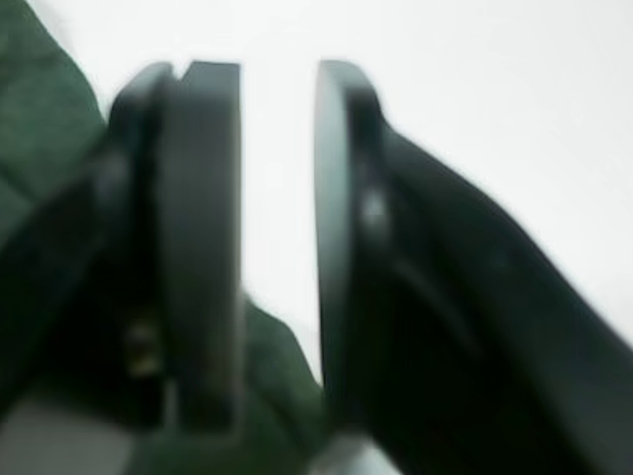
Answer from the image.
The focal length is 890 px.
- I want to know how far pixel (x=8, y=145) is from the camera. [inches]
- 8.1 inches
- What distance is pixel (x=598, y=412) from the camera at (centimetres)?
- 6.4 centimetres
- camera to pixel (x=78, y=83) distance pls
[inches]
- 8.3 inches
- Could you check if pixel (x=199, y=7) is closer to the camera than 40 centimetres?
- Yes
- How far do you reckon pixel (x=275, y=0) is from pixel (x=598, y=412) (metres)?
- 0.169 metres
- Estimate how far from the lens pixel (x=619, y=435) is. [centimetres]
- 6.2 centimetres
